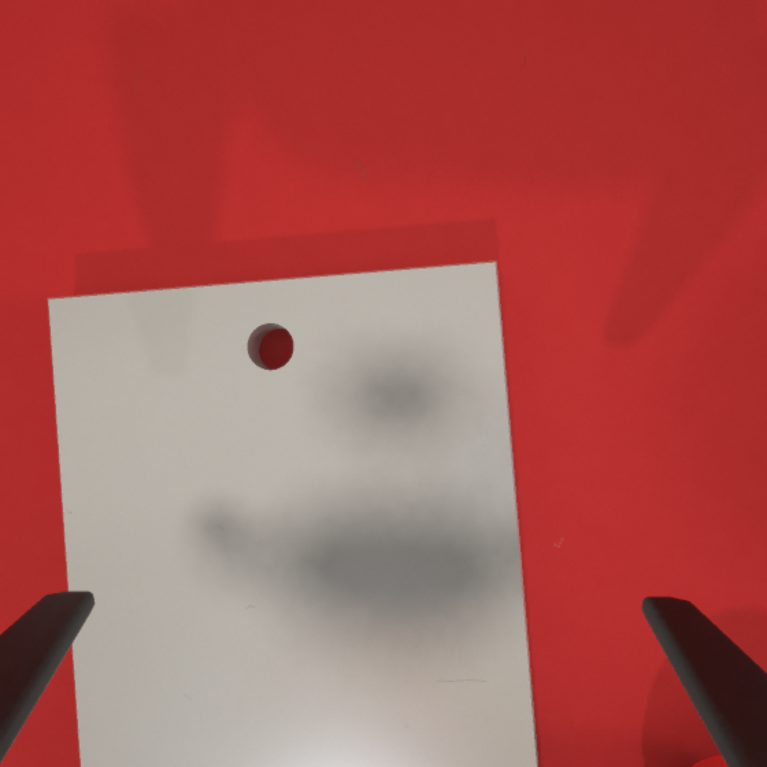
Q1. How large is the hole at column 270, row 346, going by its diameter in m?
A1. About 0.011 metres

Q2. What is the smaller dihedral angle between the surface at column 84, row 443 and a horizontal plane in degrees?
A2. About 0°

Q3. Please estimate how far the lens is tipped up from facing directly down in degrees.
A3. About 2°

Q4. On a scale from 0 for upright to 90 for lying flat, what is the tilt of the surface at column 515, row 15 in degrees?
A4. About 90°

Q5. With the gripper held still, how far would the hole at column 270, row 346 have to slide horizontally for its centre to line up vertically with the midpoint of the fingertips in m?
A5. About 0.054 metres

